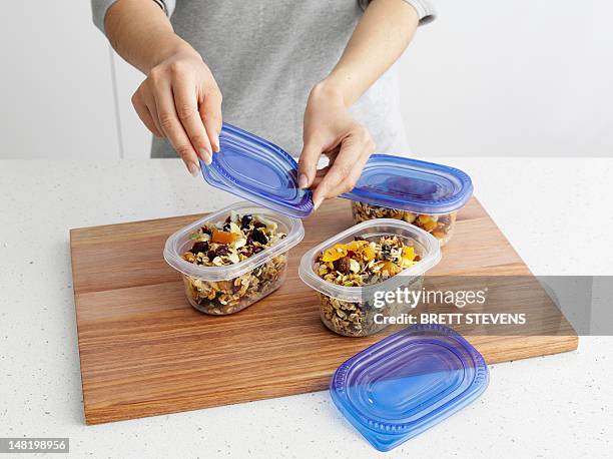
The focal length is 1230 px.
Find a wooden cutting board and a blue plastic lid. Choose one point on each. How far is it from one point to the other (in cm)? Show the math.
Wooden cutting board: pixel (242, 343), depth: about 113.9 cm
Blue plastic lid: pixel (408, 383), depth: about 108.9 cm
Difference across the image: about 15.3 cm
Depth difference = 113.9 - 108.9 = 5.0 cm
Total distance = sqrt(difference across the image^2 + depth difference^2) = sqrt(15.3^2 + 5.0^2) = 16.1 cm
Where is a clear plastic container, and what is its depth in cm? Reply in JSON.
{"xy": [363, 299], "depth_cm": 111.6}
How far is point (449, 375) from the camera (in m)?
1.097
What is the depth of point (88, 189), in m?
1.410
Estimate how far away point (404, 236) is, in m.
1.216
